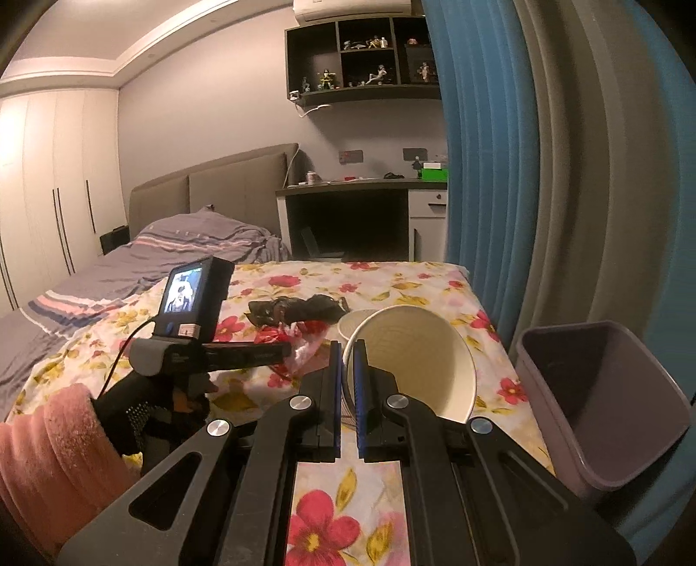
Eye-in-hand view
depth at pixel x=215, y=376	30 cm.
pixel x=172, y=440 distance to camera	16 cm.
the desk at x=361, y=218 depth from viewpoint	161 cm.
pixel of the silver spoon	Not visible.
front-most of the grey duvet at x=174, y=248, pixel x=403, y=153	The grey duvet at x=174, y=248.
